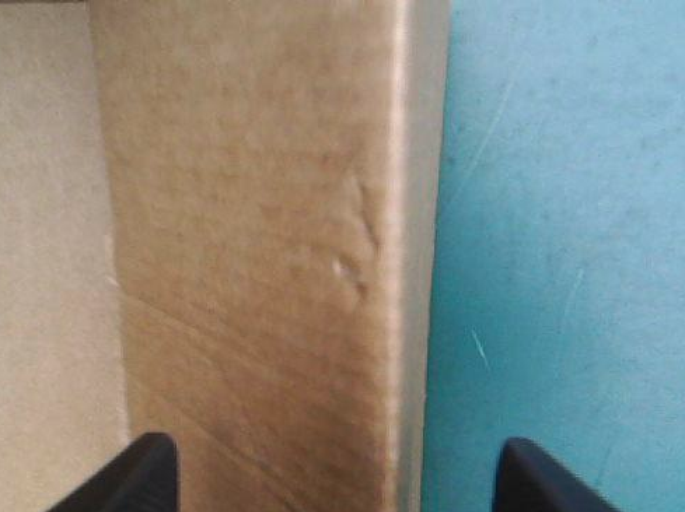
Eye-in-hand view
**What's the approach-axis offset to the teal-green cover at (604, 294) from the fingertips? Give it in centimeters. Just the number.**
8.2

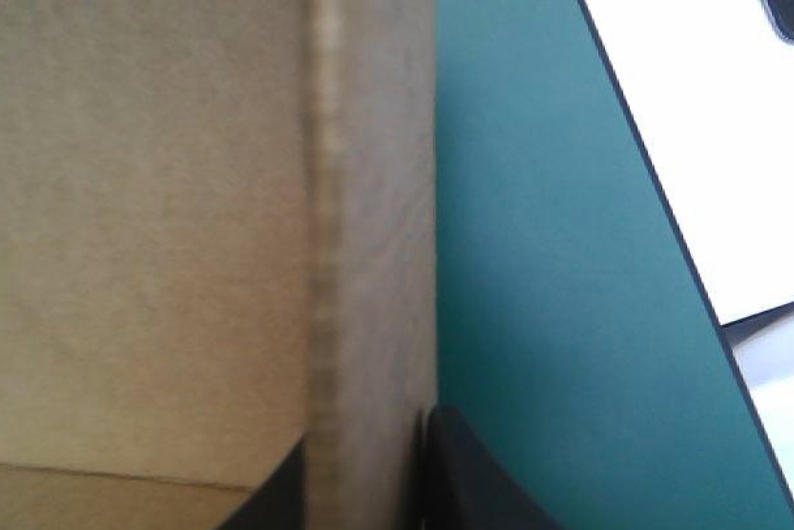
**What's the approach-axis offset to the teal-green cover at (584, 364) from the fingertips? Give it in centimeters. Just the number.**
10.5

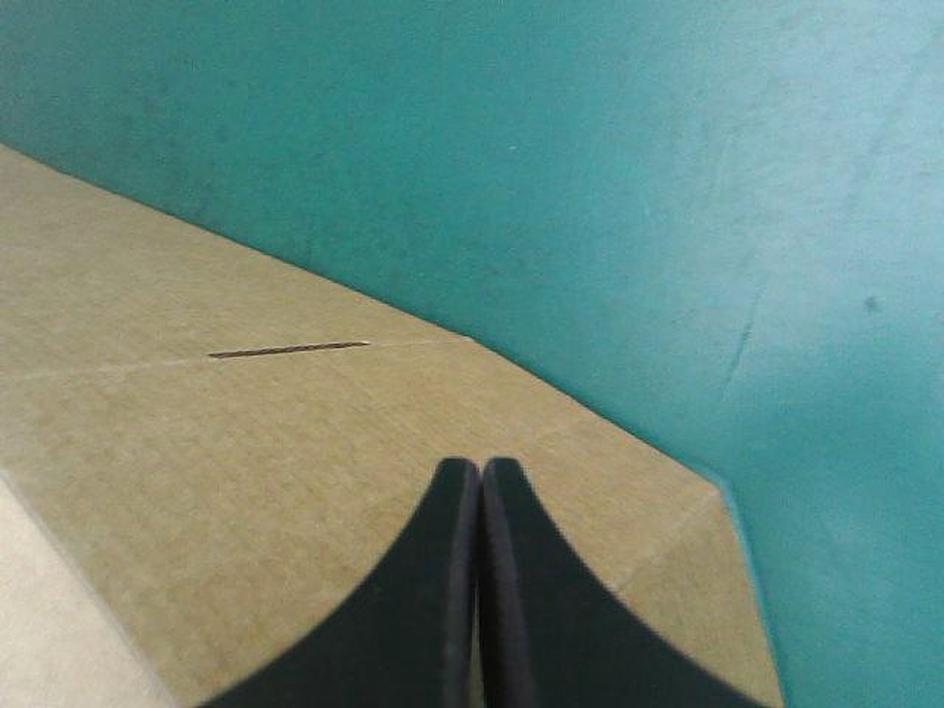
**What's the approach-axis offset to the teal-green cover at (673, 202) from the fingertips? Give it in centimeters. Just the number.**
14.1

